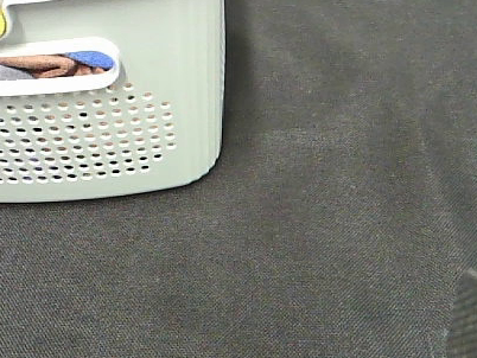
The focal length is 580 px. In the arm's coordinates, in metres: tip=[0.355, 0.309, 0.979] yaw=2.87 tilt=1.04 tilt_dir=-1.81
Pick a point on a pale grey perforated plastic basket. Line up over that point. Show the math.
Pale grey perforated plastic basket: at (84, 138)
Going straight down, the gripper lands: below the image
Error right in the image ≈ -0.094 m
Error up in the image ≈ 0.198 m
Image right, in the arm's axes = (cos(yaw), sin(yaw)) = (cos(2.87), sin(2.87)) = (-0.963, 0.268)
Image up, in the arm's axes = (-sin(yaw), cos(yaw)) = (-0.268, -0.963)
Move = error right · image right + error up · image up = -0.094 · (-0.963, 0.268) + 0.198 · (-0.268, -0.963) = (0.037, -0.216) m
Goal = tip + move = (0.355, 0.309) + (0.037, -0.216) = (0.392, 0.093) m
Length of the move = √(0.037² + (-0.216)²) = 0.219 m
Lined up before moving (within 0.02 m)? 0.219 ≥ 0.02, so no
